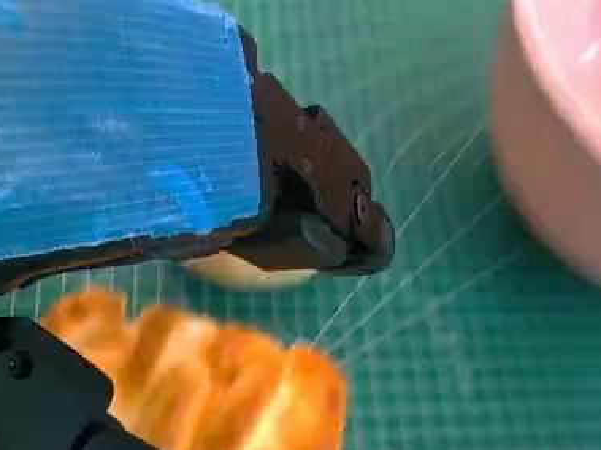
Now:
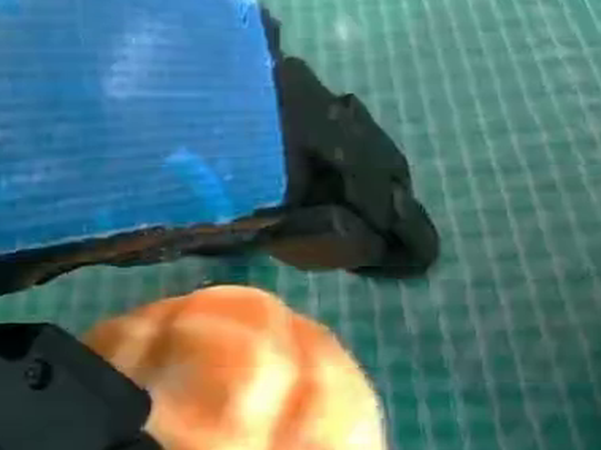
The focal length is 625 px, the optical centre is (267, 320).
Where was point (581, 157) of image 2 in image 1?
[457, 51]
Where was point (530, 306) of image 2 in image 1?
[420, 138]
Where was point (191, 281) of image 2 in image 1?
hidden
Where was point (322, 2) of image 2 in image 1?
out of view
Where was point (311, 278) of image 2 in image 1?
hidden
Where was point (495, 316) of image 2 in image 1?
[400, 142]
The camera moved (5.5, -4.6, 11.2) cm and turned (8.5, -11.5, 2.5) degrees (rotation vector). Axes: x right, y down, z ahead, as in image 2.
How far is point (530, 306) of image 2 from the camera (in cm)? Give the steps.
Match in image 1: (420, 138)
Lens distortion: small
With the camera's turn undone = (420, 138) rotated by (-8.5, 11.5, -2.5) degrees = (548, 217)
Shift in y = 217 - 306 = -89 px
Pixels from centre = 217 - 320 = -103 px
Depth = (focal length * move down - pixels from centre * move ahead) / shift = (625 * (-4.6) - (-103) * 11.2) / (-89) = (-2875 - (-1153.6)) / (-89) = -1721.4 / (-89) = 19.3 cm
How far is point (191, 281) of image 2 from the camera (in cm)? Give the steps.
Match in image 1: hidden, so can't triangulate
Depth by eye: about 20.2 cm
